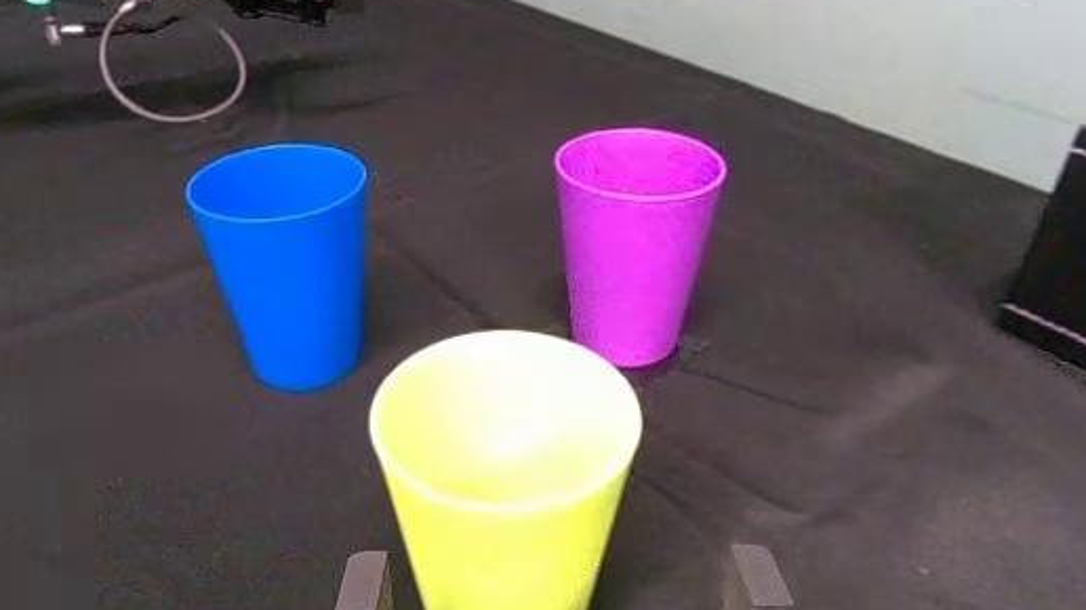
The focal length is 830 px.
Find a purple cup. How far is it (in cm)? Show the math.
Location: (647, 268)
Opposite edges: (562, 224), (699, 264)
Apparent size = √((699 - 562)² + (264 - 224)²) = 143 px
Physical size ≈ 5.5 cm
Depth = focal length · physical size / apparent size = 830 · 5.5 / 143 = 31.9 cm
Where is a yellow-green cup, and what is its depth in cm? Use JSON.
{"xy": [506, 430], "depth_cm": 22.7}
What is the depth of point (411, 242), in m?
0.426
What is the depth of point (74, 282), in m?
0.396
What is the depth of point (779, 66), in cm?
90.6
